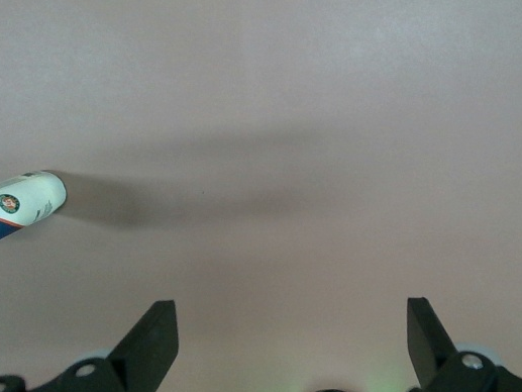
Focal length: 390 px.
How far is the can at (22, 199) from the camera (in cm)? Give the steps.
Actual span ≈ 6.8 cm
Endpoints: (12, 179), (33, 222)
Apparent span = √((33 − 12)² + (222 − 179)²) = 48 px
Distance = focal length × actual span / apparent span = 390 × 6.8 / 48 = 55.2 cm
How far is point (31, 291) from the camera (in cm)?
67.2
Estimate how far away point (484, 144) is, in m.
0.592
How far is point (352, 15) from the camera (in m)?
0.558
